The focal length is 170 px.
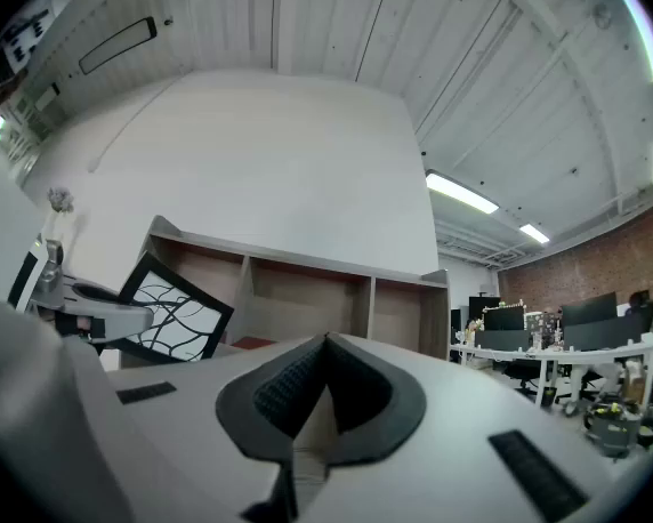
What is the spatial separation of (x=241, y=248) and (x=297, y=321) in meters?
0.282

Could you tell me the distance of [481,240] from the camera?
3259 mm

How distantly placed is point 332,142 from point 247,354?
897 millimetres

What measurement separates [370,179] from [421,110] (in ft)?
4.692

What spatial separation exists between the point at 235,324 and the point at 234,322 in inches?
0.49

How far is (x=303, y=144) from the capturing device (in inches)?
26.95

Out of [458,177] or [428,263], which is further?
[458,177]

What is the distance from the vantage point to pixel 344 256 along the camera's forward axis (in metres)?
0.582

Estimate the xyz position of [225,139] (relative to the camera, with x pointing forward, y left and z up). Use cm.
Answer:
(62.3, 47.3, 55.9)

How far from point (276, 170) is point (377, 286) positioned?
1.892ft

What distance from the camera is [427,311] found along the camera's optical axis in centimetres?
53.7

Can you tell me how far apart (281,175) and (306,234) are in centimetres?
27.5

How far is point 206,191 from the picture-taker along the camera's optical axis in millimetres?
545

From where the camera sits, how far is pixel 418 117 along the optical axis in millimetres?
1281

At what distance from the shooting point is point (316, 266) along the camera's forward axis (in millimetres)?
425

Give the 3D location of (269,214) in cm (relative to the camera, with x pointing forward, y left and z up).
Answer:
(57.0, 19.8, 16.4)

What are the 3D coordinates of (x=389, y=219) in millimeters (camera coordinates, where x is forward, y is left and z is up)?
(657, -255, 166)

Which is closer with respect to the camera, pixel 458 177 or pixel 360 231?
pixel 360 231

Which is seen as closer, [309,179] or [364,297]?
[364,297]

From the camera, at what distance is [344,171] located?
2.231 ft

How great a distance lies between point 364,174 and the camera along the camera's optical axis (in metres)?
0.699

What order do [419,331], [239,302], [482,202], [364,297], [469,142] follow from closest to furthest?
[239,302] → [364,297] → [419,331] → [469,142] → [482,202]

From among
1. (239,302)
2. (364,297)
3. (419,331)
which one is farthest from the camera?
(419,331)
